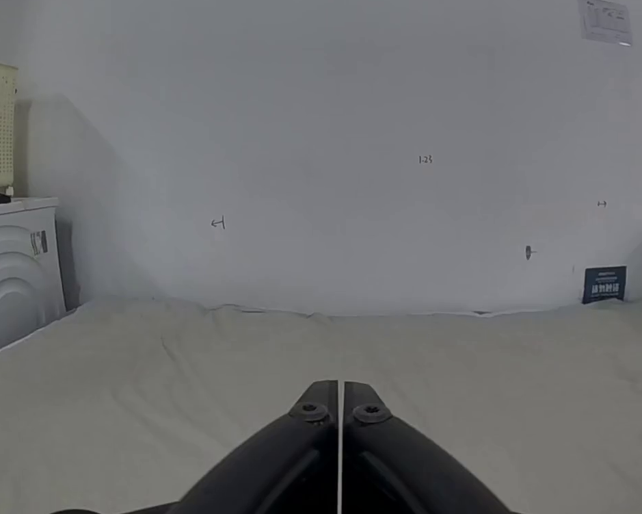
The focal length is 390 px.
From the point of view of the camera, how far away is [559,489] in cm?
40.0

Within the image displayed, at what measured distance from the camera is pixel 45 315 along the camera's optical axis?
1114 millimetres

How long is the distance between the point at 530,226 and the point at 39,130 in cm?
183.5

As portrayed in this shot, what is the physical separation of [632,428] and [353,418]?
0.673 metres

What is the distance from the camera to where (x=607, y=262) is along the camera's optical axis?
107.7cm

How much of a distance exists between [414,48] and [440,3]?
0.180 m

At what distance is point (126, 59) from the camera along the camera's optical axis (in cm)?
114.3

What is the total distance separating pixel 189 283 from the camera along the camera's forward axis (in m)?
1.263

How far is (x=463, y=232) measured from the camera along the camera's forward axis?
1120 millimetres

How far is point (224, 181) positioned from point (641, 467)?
1.230m

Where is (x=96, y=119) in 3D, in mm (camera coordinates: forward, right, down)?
(1202, -822, -471)

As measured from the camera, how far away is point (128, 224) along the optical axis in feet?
4.125

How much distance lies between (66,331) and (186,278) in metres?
0.455

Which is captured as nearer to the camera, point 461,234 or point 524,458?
point 524,458

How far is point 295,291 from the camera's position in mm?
1217

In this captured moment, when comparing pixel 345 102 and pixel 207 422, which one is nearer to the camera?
pixel 207 422

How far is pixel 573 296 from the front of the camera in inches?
43.80

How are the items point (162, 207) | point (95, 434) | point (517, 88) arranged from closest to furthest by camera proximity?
point (95, 434)
point (517, 88)
point (162, 207)

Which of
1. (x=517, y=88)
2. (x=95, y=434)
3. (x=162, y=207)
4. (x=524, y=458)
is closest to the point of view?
(x=524, y=458)

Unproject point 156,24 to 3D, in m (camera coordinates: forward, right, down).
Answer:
(1.105, -0.582, -0.777)

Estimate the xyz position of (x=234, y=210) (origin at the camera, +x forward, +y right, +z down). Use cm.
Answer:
(119.6, -27.3, -14.2)

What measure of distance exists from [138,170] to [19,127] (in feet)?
2.245

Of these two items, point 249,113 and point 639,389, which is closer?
point 639,389
